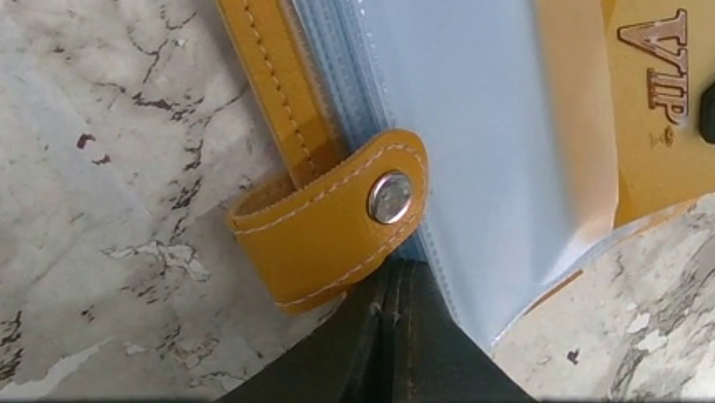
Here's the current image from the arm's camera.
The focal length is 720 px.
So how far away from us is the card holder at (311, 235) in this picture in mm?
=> 123 millimetres
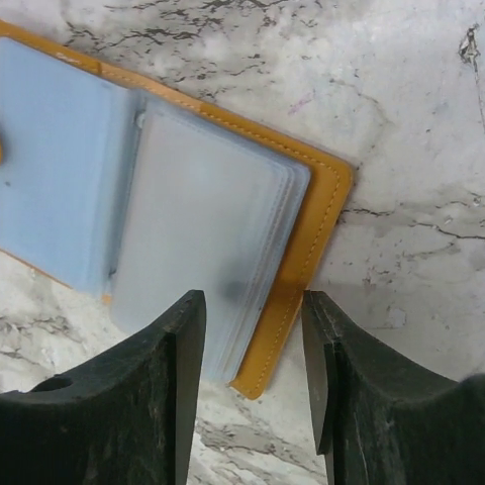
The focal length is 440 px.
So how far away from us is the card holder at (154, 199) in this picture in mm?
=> 161 millimetres
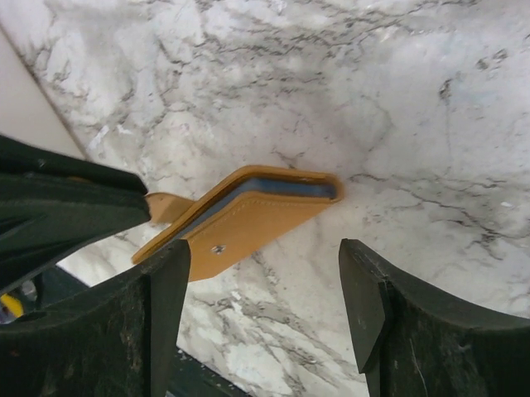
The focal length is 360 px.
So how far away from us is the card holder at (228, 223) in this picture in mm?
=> 161 millimetres
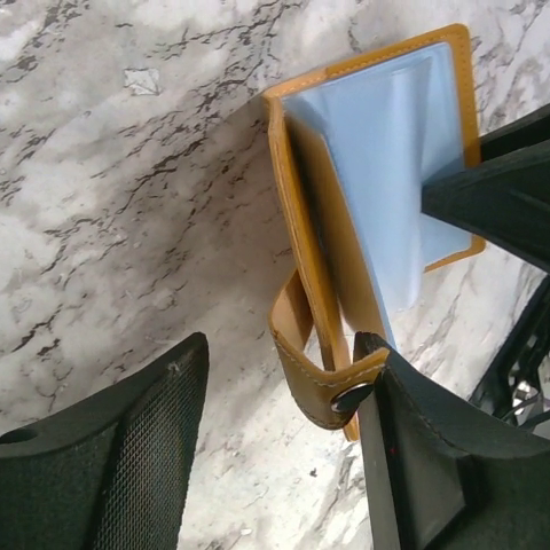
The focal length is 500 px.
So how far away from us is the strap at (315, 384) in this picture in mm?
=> 125 millimetres
